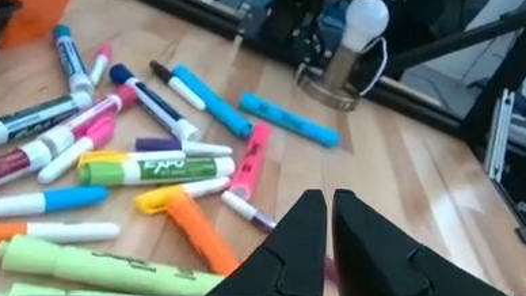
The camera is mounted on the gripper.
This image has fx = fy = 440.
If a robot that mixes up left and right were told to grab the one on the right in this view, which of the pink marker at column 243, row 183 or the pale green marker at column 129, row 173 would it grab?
the pale green marker
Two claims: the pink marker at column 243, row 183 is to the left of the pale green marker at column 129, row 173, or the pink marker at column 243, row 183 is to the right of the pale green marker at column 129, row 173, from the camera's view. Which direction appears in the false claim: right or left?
left
